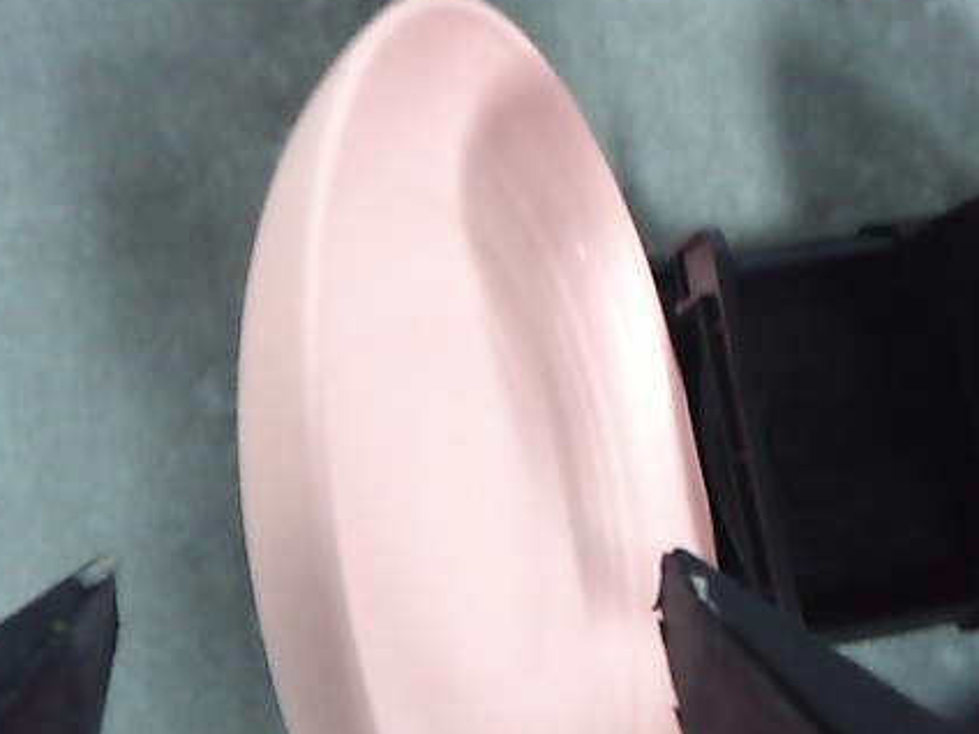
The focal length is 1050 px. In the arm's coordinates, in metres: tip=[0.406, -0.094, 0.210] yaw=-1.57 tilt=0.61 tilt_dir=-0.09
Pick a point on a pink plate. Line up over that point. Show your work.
Pink plate: pixel (469, 460)
Where the gripper would land: (377, 594)
Gap right in the image ~ 0.023 m
Gap up in the image ~ 0.030 m
Image right, in the arm's axes = (cos(yaw), sin(yaw)) = (cos(-1.57), sin(-1.57)) = (0.001, -1.000)
Image up, in the arm's axes = (-sin(yaw), cos(yaw)) = (1.000, 0.001)
Move = gap right * image right + gap up * image up = 0.023 * (0.001, -1.000) + 0.030 * (1.000, 0.001) = (0.030, -0.023) m
Goal = tip + move = (0.406, -0.094) + (0.030, -0.023) = (0.436, -0.117) m
Distance to move = sqrt(0.030**2 + (-0.023)**2) = 0.038 m
Lined up already (within 0.02 m)? 0.038 >= 0.02, so no
